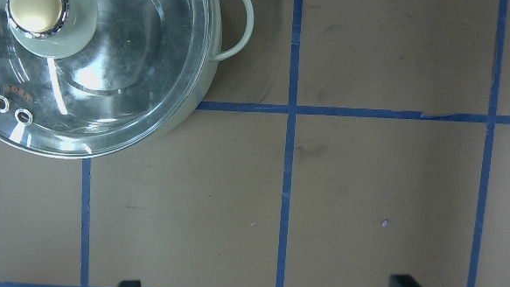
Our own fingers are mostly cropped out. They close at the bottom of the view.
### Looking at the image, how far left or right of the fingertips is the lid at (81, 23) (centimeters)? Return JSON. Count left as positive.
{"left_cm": 12.4}

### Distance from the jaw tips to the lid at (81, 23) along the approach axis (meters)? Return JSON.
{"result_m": 0.152}

